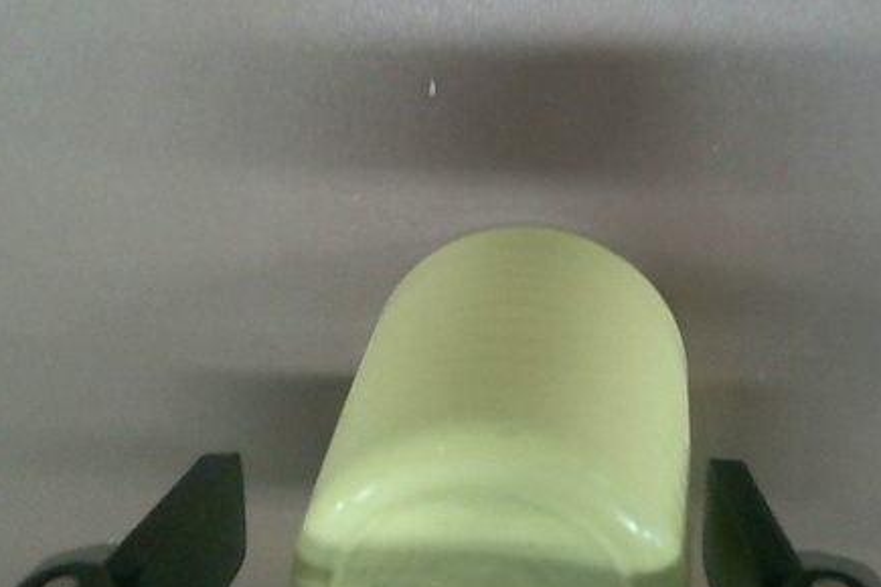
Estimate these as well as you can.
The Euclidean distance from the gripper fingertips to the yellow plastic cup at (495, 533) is 0.066 m.
